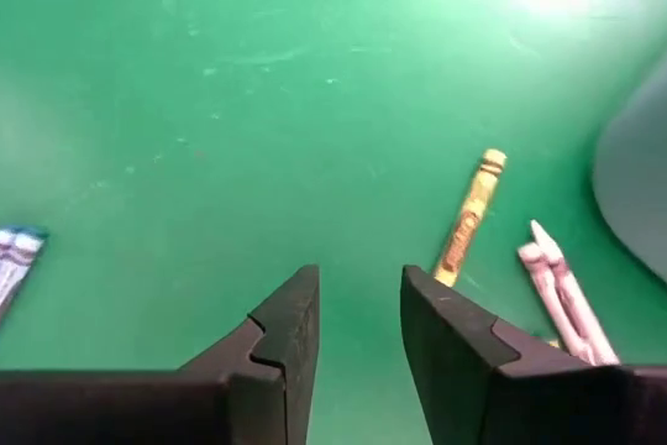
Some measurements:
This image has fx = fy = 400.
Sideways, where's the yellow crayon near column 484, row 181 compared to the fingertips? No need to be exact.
About 6cm right.
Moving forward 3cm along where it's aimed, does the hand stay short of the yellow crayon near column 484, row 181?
yep
